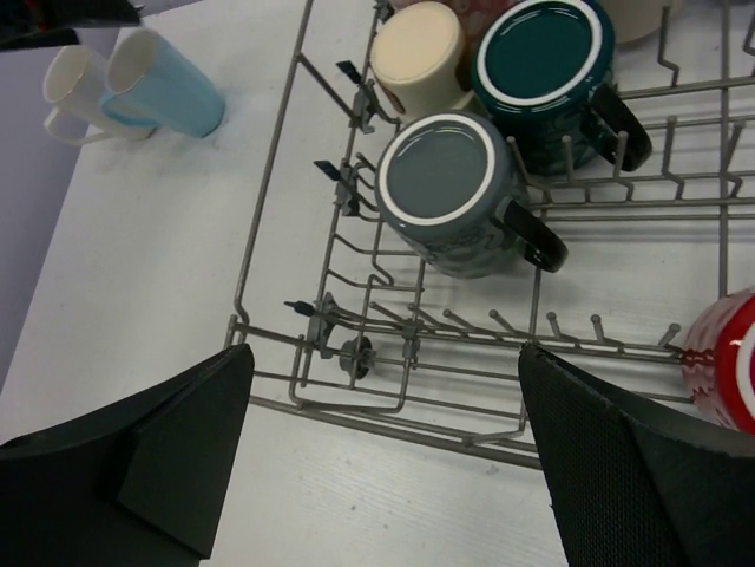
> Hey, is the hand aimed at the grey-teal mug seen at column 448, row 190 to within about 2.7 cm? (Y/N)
N
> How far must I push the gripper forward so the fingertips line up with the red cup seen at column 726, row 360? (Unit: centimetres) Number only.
1.7
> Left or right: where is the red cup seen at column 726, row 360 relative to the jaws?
right
